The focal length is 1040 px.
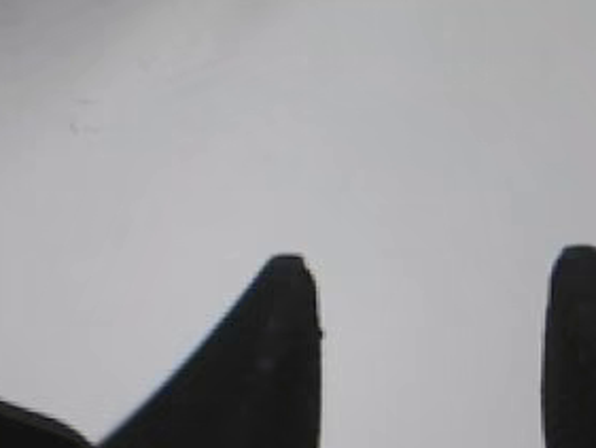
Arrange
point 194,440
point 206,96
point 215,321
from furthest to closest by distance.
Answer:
point 206,96 → point 215,321 → point 194,440

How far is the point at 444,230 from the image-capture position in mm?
380

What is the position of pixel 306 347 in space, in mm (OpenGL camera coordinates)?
(1, -12, -108)

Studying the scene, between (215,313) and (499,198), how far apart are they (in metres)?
0.111

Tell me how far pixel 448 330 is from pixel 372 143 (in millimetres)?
85

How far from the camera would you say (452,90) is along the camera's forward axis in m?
0.415

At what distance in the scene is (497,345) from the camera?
1.162 ft

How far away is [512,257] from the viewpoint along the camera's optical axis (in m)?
0.371

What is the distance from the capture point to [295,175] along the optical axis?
0.400m

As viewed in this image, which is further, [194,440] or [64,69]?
[64,69]

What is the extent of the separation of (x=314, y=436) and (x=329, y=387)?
0.236 m

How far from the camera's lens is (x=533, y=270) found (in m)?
0.367

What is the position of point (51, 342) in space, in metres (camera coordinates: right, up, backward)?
(-0.081, -0.039, -0.374)

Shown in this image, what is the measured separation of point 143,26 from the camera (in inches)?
17.65

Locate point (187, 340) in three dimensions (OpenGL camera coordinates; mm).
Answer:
(-36, -39, -369)

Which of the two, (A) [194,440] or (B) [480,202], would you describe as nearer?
(A) [194,440]

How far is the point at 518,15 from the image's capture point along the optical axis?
43.3cm

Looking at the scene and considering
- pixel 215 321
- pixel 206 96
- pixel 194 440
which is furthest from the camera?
pixel 206 96

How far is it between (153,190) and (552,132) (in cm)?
15.4

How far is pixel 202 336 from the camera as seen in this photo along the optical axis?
0.368 m

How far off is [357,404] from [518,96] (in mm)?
142

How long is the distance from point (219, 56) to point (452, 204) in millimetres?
121

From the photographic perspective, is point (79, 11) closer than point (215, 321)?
No
